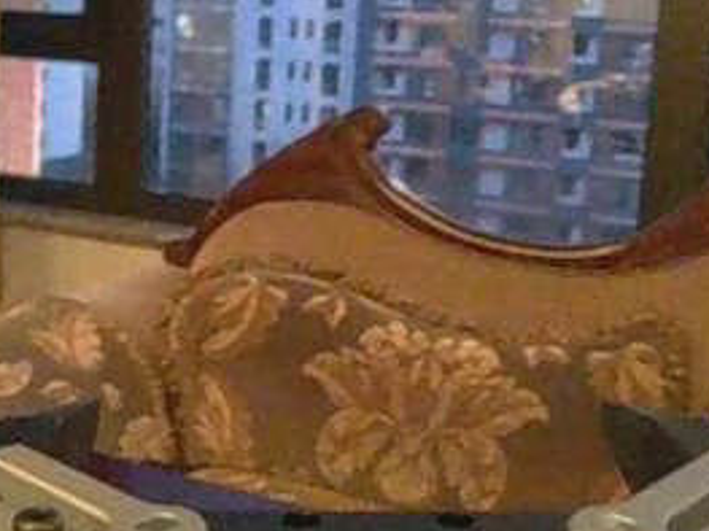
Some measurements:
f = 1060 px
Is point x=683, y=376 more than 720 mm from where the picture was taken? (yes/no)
yes
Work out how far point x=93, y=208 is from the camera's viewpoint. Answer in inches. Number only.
106.5
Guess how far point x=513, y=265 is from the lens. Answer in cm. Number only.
153.9
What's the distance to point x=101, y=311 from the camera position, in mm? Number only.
1471
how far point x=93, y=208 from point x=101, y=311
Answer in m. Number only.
1.294
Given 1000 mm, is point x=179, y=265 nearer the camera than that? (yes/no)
no
